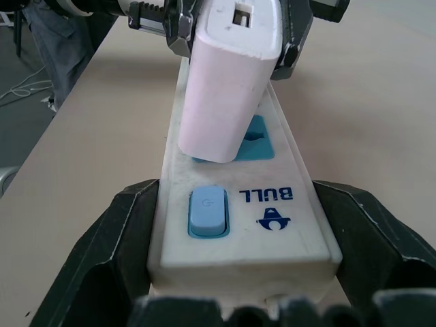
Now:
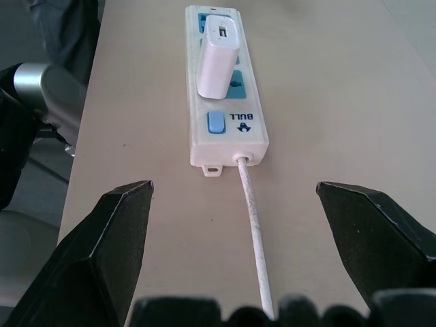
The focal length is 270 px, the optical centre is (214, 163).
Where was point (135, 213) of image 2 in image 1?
on the gripper
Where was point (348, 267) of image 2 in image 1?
on the gripper
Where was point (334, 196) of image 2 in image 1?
on the gripper
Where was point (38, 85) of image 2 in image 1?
out of view
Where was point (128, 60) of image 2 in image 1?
[85, 148]
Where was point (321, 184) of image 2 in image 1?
on the gripper
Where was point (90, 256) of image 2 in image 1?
on the gripper
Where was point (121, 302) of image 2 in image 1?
on the gripper
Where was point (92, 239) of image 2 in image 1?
on the gripper
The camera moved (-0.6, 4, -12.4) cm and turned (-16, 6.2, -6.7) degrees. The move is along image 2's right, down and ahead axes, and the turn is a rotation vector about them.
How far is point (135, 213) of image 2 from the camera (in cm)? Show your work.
Match in image 1: it moves with the camera, so can't triangulate
Estimated depth ≈ 8.3 cm
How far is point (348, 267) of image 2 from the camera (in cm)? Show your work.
Match in image 1: it moves with the camera, so can't triangulate
Estimated depth ≈ 8.3 cm
